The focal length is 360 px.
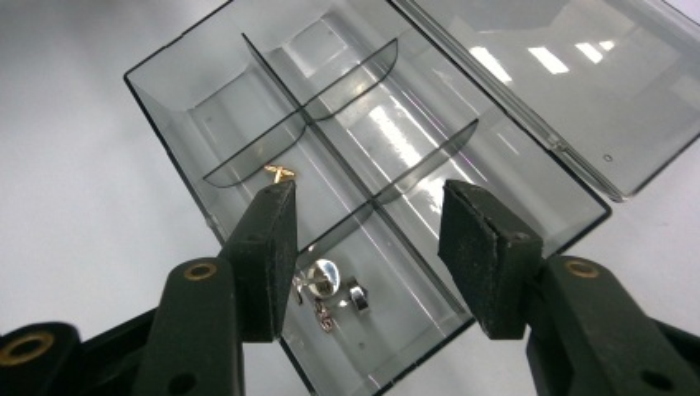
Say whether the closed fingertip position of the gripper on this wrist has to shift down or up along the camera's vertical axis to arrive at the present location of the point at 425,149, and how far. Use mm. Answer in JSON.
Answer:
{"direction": "up", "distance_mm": 31}

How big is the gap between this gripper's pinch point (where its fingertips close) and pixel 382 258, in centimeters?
6.5

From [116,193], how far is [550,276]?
225 mm

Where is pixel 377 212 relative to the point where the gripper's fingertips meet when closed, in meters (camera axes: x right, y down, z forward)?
(0.005, 0.001, 0.065)

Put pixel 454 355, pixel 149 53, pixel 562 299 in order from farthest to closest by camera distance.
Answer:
pixel 149 53 → pixel 454 355 → pixel 562 299

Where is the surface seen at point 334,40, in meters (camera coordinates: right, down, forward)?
(-0.009, -0.093, 0.212)

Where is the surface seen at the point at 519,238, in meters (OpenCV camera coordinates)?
(0.033, 0.008, 0.070)

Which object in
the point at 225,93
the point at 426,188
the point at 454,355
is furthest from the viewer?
the point at 225,93

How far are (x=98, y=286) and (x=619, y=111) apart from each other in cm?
28.7

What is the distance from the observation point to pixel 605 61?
18.5cm

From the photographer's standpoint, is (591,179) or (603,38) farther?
(603,38)

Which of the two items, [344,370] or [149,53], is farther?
[149,53]

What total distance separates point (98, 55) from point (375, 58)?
0.641 ft

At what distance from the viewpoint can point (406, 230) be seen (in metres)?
0.175

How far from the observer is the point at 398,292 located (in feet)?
0.551

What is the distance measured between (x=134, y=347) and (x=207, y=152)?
157mm

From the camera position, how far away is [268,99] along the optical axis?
8.20 inches

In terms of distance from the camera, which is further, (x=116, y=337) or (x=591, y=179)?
(x=591, y=179)

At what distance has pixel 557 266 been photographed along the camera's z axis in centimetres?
6.8

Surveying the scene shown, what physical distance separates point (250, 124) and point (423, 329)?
14.3 centimetres

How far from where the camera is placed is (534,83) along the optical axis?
18.7 cm

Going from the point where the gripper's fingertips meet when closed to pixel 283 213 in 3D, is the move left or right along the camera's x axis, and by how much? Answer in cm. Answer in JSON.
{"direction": "left", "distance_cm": 2.5}

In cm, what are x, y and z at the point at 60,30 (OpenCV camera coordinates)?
(-20.6, -11.9, 25.4)

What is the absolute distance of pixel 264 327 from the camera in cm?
7.5

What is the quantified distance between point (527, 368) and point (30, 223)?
0.279 metres

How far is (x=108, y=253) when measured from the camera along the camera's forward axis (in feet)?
0.654

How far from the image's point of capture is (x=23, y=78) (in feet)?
0.806
